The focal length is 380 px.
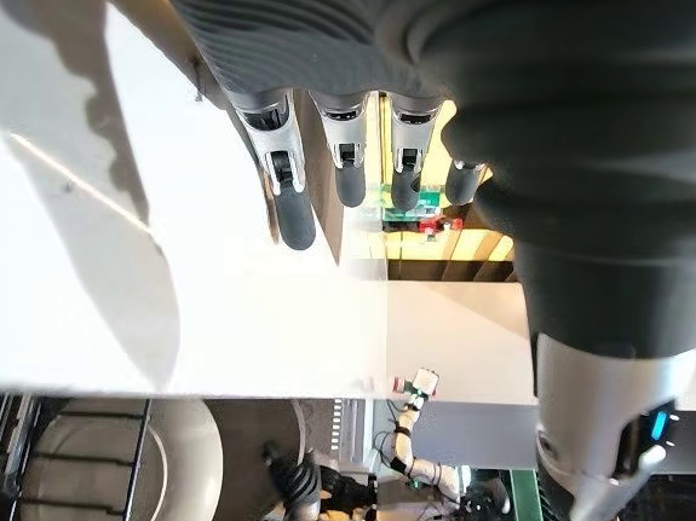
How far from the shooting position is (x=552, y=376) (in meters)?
0.071

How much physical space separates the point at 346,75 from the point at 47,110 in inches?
2.18

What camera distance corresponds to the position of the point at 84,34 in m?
0.077

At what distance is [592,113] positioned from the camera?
0.156 feet

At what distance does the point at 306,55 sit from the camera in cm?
7.8

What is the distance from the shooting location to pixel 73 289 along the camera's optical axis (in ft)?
0.248

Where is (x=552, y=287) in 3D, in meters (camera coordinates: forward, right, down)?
(0.063, 0.035, 0.005)

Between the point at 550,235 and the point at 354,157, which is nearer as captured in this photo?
the point at 550,235

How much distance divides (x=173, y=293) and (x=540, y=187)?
0.092 metres

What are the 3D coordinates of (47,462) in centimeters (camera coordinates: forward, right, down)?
(31.5, -24.5, 16.6)

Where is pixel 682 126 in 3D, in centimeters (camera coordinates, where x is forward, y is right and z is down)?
(4.3, 3.9, -1.6)

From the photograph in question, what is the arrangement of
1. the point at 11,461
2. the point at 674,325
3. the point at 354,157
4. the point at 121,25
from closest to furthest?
the point at 674,325 → the point at 121,25 → the point at 354,157 → the point at 11,461

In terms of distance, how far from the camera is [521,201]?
0.060 metres

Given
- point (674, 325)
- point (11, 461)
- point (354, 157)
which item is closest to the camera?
point (674, 325)

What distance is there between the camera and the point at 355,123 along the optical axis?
0.446 ft

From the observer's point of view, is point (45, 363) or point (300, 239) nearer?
point (45, 363)

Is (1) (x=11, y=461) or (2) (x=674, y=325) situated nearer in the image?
(2) (x=674, y=325)

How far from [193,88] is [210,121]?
1.1 cm

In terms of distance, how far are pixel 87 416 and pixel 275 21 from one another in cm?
36.9

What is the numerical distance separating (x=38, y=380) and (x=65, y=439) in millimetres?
333

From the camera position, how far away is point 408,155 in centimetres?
15.6

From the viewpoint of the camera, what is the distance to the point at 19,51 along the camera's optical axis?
6.5cm
